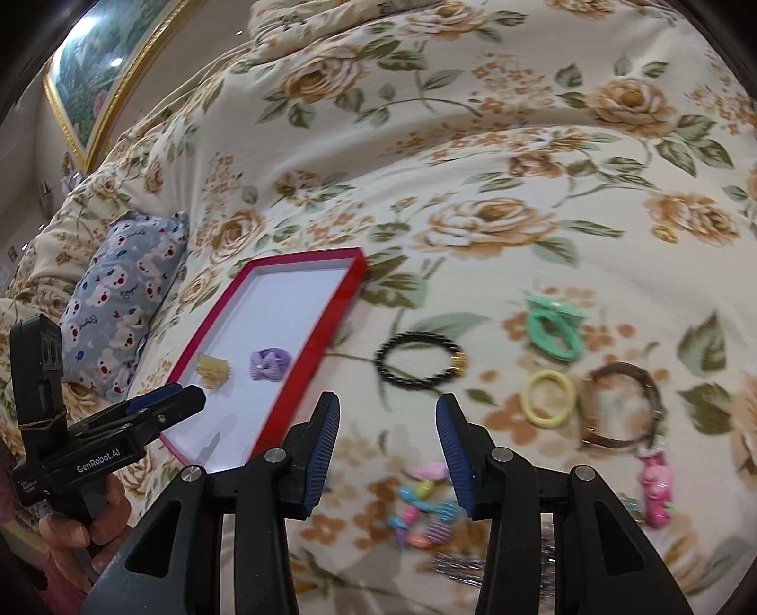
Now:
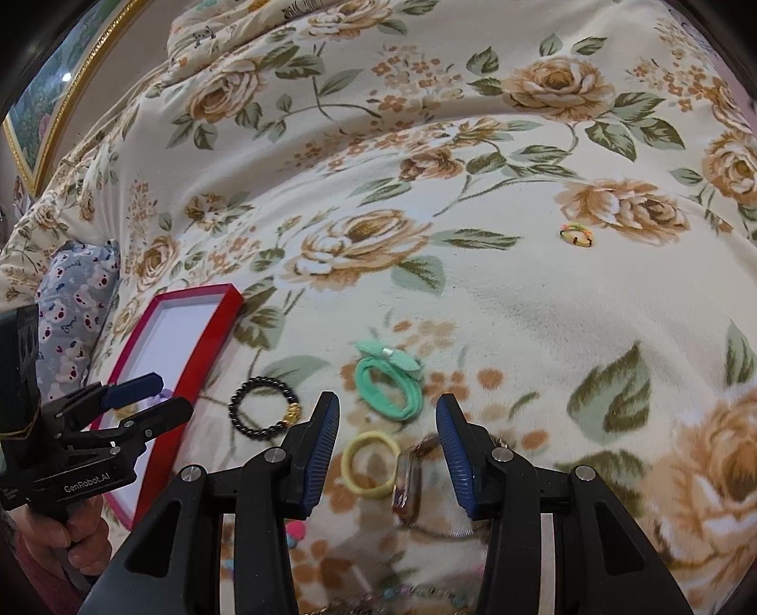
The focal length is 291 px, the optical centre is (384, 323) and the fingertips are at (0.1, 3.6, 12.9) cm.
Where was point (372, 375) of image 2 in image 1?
[542, 324]
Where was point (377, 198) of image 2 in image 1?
[494, 188]
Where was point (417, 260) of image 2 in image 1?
[552, 240]
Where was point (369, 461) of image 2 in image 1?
[545, 396]
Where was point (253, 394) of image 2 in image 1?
[403, 349]
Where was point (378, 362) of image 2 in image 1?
[548, 313]
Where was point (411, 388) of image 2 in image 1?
[575, 334]
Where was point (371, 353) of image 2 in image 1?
[542, 305]
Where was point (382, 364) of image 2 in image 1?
[552, 314]
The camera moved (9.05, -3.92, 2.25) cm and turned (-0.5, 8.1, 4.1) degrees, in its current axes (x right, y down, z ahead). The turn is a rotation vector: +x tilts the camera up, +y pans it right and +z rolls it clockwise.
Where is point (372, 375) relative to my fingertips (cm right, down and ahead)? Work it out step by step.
Same point in image 1: (542, 324)
Lens distortion: too large to triangulate
Estimated depth: about 18.4 cm
Right of the camera = (x - centre x) * depth / focal length = (372 - 384) * 18.4 / 291 = -0.8 cm
Down from the camera = (y - centre y) * depth / focal length = (375 - 323) * 18.4 / 291 = 3.3 cm
From the fingertips = (right, down, depth) - fingertips = (-0.8, 3.3, 18.4) - (0.1, 3.6, 12.9) = (-0.9, -0.3, 5.5) cm
Between the fingers? no
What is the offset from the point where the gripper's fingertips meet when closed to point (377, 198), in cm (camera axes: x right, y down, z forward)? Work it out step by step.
Same point in image 1: (494, 188)
Lens distortion: too large to triangulate
Estimated depth: about 32.0 cm
Right of the camera: about -0.8 cm
Down from the camera: about -14.6 cm
From the fingertips = (right, down, depth) - fingertips = (-0.8, -14.6, 32.0) - (0.1, 3.6, 12.9) = (-0.9, -18.2, 19.1) cm
Between the fingers? no
